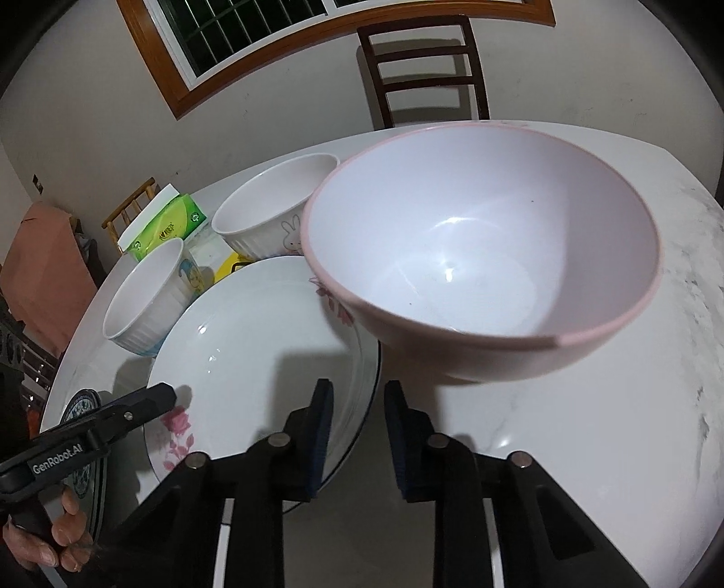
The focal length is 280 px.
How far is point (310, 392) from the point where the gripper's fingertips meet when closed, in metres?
0.036

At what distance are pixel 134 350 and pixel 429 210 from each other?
0.817 ft

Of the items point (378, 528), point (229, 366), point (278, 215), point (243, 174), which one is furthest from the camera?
point (243, 174)

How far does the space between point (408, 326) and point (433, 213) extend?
11.9 centimetres

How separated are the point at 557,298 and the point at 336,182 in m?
0.128

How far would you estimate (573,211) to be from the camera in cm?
11.3

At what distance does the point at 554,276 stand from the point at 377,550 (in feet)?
0.552

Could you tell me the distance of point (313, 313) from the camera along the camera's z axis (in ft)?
0.574

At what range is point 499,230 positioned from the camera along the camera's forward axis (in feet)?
0.500

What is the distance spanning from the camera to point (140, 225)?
0.324 metres

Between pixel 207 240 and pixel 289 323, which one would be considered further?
pixel 207 240

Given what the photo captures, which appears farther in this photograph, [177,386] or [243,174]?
[243,174]

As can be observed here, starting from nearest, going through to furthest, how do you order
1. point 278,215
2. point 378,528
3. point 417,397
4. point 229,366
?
point 378,528
point 417,397
point 278,215
point 229,366

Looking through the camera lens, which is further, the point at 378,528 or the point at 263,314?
the point at 263,314

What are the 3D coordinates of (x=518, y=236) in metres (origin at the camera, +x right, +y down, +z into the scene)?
(0.100, -0.047, 0.146)

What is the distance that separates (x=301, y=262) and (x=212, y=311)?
0.082m

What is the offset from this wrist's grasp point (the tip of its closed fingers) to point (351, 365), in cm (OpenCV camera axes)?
(-0.4, -0.9, 1.7)

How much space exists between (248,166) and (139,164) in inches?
27.89

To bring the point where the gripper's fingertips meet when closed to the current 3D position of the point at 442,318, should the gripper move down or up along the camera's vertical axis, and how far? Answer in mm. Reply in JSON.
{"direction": "up", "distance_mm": 34}

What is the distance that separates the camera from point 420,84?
61.3cm

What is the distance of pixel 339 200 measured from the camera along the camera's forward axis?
124 millimetres

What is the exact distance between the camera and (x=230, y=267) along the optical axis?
0.868 feet

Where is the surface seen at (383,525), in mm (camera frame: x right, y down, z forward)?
(12, 97, 99)

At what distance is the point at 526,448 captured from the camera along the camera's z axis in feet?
0.327

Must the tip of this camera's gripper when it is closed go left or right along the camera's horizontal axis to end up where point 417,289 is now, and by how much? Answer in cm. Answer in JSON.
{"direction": "right", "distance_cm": 3.3}

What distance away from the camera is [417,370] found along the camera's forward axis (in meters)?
0.142

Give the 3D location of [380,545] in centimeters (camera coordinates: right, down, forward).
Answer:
(1.1, 10.6, 9.3)
